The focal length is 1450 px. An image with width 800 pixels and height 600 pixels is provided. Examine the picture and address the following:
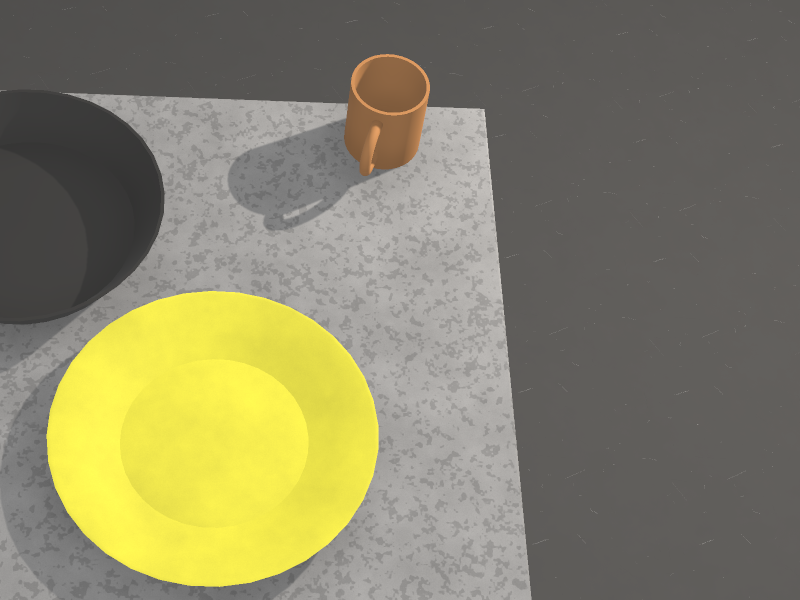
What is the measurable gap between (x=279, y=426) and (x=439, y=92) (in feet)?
4.47

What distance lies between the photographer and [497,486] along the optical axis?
1176 mm

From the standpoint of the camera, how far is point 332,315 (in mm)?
1245

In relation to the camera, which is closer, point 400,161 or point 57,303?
point 57,303

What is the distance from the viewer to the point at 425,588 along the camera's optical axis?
112.3 cm

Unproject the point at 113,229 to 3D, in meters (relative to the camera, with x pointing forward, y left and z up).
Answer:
(1.261, 0.250, 0.061)

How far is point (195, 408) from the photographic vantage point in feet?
3.87

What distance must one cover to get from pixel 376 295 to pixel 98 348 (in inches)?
9.59

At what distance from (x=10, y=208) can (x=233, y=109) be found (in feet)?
0.75

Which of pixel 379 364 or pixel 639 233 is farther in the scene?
pixel 639 233

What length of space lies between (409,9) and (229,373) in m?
1.47

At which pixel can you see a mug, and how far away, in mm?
(382,129), 1285 mm

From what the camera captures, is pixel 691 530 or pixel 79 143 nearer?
pixel 79 143

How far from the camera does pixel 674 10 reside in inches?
103.09

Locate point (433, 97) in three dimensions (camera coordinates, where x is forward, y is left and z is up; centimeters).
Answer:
(244.6, -5.7, 34.3)

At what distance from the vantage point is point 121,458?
1147mm

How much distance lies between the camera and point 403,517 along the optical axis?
1.15 m

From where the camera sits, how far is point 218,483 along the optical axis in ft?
3.76
